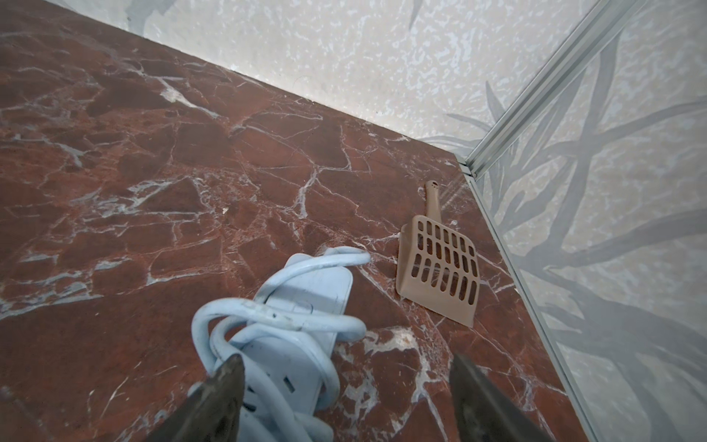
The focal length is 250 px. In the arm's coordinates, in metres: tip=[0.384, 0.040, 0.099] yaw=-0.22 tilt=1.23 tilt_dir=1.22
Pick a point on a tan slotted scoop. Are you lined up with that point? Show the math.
Tan slotted scoop: at (440, 267)
Where the gripper would land if it went straight down: (323, 384)
Error right in the image ≈ 0.125 m
Error up in the image ≈ 0.112 m
Image right, in the arm's axes = (cos(yaw), sin(yaw)) = (cos(-0.22), sin(-0.22)) = (0.976, -0.218)
Image up, in the arm's axes = (-sin(yaw), cos(yaw)) = (0.218, 0.976)
Move = error right * image right + error up * image up = 0.125 * (0.976, -0.218) + 0.112 * (0.218, 0.976) = (0.146, 0.082) m
Goal = tip + move = (0.384, 0.040) + (0.146, 0.082) = (0.530, 0.122) m
Length of the move = sqrt(0.146^2 + 0.082^2) = 0.167 m
Lined up (within 0.02 m)? 0.167 >= 0.02, so no
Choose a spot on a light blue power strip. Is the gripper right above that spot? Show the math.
Light blue power strip: at (302, 302)
Where the gripper would land if it went straight down: (323, 384)
Error right in the image ≈ -0.015 m
Error up in the image ≈ 0.039 m
Image right, in the arm's axes = (cos(yaw), sin(yaw)) = (cos(-0.22), sin(-0.22)) = (0.976, -0.218)
Image up, in the arm's axes = (-sin(yaw), cos(yaw)) = (0.218, 0.976)
Move = error right * image right + error up * image up = -0.015 * (0.976, -0.218) + 0.039 * (0.218, 0.976) = (-0.006, 0.041) m
Goal = tip + move = (0.384, 0.040) + (-0.006, 0.041) = (0.378, 0.081) m
Length of the move = sqrt((-0.006)^2 + 0.041^2) = 0.041 m
Lined up (within 0.02 m)? 0.041 >= 0.02, so no
